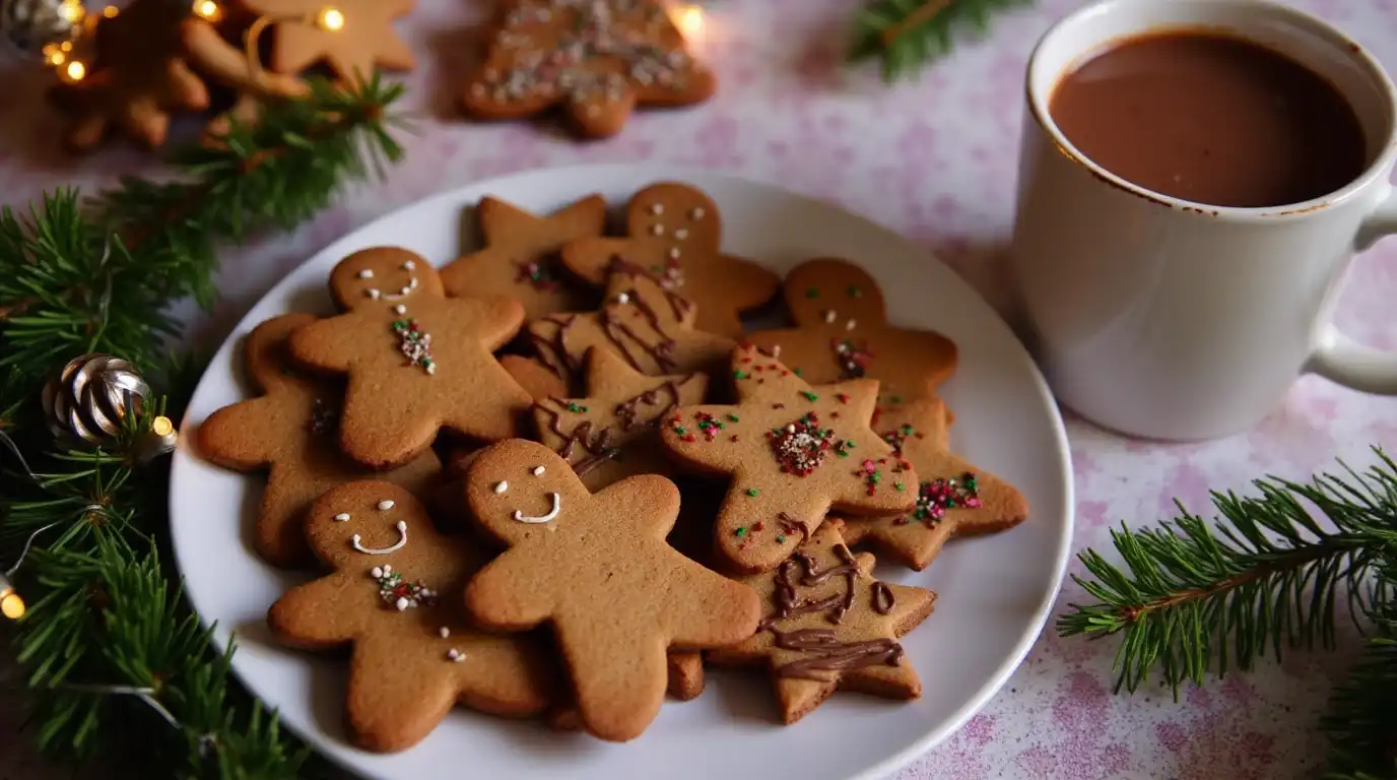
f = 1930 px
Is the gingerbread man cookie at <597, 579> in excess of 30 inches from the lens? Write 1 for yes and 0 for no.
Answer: 0
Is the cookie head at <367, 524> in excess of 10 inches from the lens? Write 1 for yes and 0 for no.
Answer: 1
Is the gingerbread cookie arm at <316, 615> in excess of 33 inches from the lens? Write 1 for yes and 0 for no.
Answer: 0
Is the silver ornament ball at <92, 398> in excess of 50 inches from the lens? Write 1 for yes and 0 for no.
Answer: 0
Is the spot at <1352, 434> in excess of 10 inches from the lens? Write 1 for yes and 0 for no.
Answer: 1
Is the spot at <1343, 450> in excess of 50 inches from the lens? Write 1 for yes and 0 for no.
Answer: 0
